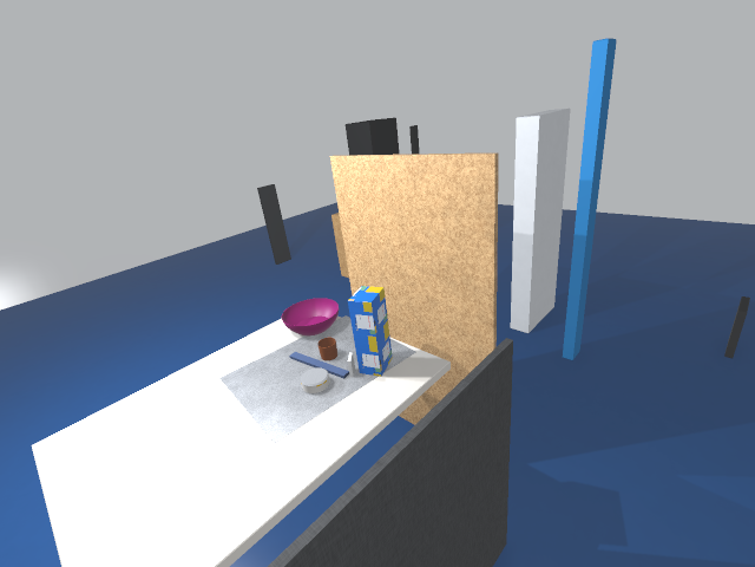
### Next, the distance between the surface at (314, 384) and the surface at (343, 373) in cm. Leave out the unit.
10.5

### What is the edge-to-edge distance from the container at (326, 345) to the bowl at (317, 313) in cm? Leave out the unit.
8.6

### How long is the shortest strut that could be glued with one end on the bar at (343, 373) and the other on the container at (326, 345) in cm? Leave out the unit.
1.6

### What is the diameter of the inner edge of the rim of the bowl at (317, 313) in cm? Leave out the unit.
21.4

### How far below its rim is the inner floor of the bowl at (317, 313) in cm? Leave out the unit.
6.2

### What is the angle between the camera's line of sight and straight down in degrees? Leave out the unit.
66

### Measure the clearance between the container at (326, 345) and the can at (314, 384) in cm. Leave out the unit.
7.6

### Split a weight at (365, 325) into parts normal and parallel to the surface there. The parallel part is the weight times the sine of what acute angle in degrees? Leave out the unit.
90

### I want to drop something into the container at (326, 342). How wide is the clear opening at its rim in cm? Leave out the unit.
5.8

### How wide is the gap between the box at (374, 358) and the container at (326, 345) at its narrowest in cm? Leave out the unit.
11.0

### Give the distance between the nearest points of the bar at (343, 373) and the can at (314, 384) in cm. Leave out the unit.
1.9

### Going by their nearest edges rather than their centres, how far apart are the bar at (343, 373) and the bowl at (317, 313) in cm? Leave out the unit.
8.4

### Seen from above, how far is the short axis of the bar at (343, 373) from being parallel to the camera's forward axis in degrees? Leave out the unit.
35

